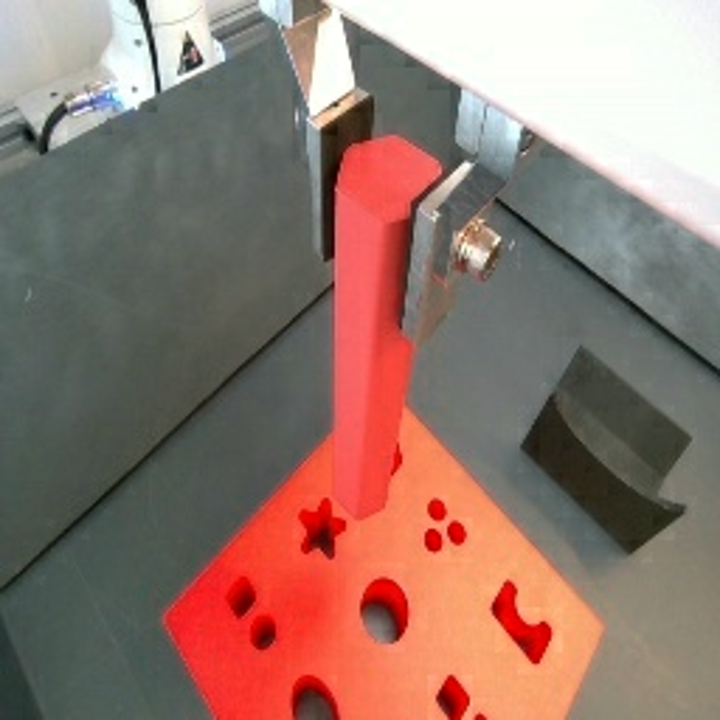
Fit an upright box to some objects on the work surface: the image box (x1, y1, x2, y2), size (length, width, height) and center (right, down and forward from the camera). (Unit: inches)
1. black curved block: [523, 349, 689, 551]; [4.6, 4.2, 2.5]; [9.4, 2.2, 16.6] in

